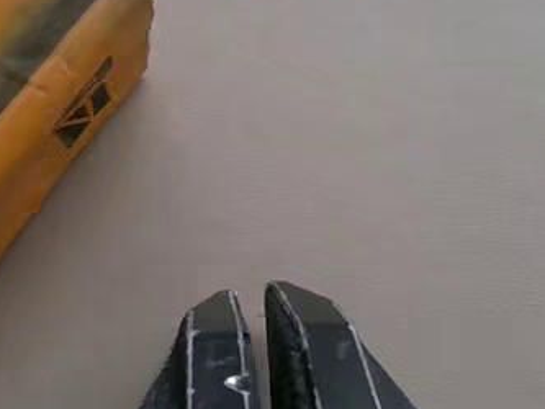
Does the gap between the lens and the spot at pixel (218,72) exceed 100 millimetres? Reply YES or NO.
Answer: YES
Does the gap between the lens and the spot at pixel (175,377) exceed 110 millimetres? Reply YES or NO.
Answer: NO
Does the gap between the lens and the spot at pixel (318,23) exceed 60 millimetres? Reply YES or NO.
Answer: YES
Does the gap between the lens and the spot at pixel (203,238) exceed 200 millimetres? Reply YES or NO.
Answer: NO
